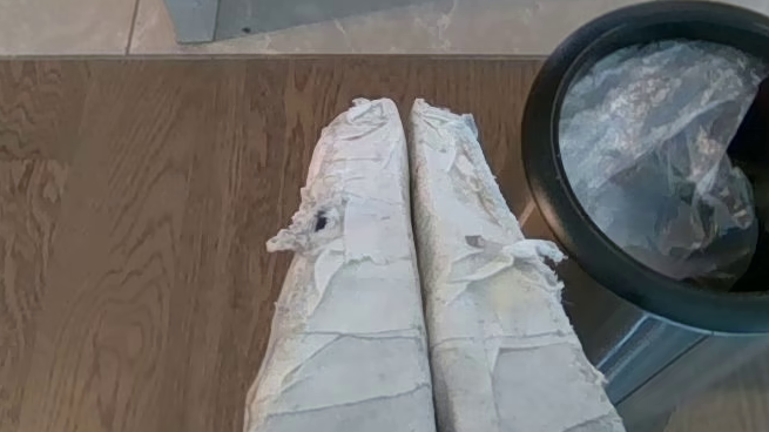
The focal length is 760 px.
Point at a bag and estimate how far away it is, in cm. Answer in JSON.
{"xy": [662, 159], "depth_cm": 45.0}
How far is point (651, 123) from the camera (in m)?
0.457
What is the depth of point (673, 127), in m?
0.452
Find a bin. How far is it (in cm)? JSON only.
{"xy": [709, 314], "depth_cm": 40.6}
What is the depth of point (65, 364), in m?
0.728
